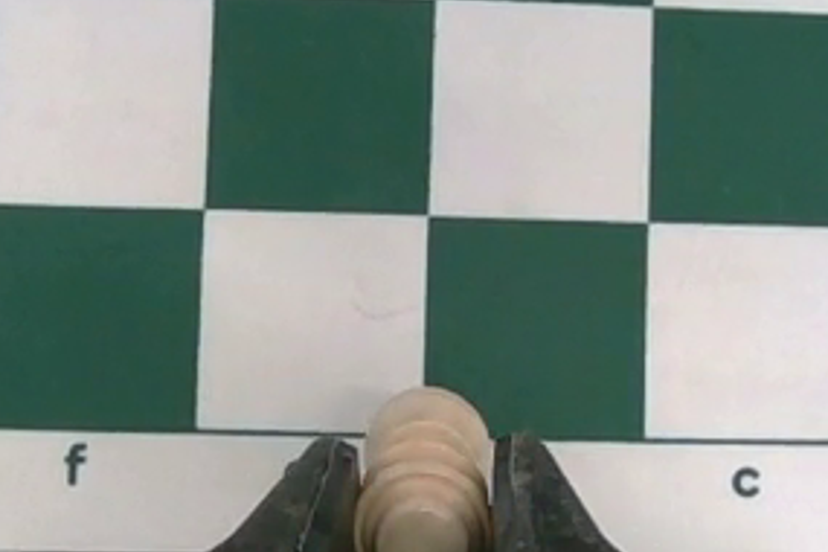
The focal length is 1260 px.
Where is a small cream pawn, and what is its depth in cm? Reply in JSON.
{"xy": [431, 451], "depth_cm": 14.6}
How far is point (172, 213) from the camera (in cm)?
20.8
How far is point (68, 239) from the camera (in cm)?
20.7
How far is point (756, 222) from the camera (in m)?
0.213
